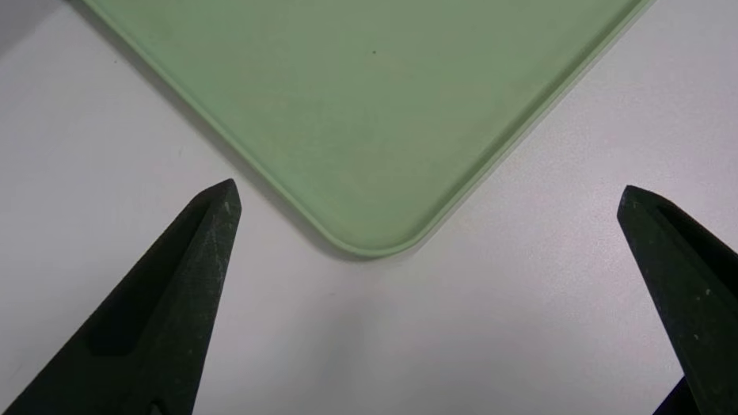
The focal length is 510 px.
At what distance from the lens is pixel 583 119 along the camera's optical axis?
0.880ft

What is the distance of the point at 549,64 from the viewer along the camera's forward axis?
0.273m

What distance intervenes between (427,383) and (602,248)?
0.112m

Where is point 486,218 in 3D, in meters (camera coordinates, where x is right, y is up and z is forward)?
(0.060, -0.006, 0.259)

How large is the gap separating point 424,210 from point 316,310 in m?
0.073

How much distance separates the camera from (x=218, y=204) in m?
0.111

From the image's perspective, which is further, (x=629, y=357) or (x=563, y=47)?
(x=563, y=47)

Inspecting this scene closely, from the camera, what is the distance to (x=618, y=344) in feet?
0.809

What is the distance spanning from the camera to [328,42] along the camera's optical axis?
275 mm

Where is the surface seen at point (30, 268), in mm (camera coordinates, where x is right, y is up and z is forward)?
(-166, -30, 255)

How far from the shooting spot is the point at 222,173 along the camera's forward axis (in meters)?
0.264

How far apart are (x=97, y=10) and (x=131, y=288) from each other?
0.797ft

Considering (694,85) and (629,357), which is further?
(694,85)

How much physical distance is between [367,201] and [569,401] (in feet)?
0.458

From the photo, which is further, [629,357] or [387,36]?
[387,36]

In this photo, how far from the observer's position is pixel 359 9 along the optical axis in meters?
0.279

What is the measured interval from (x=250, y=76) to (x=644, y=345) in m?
0.244

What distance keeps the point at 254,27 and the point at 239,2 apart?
0.017 m

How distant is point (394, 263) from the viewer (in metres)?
0.255

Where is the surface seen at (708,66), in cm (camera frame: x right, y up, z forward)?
(18.7, 7.8, 27.4)

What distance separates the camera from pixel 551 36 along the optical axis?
276 millimetres
